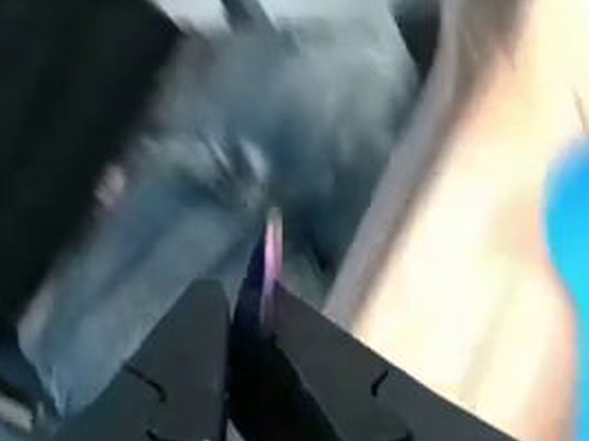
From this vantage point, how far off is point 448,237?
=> around 305 mm
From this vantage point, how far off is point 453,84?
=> around 324 mm
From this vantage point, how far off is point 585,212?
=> around 281 mm
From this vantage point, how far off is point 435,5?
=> around 304 mm
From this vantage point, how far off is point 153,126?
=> around 644 mm
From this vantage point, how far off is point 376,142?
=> around 616 mm
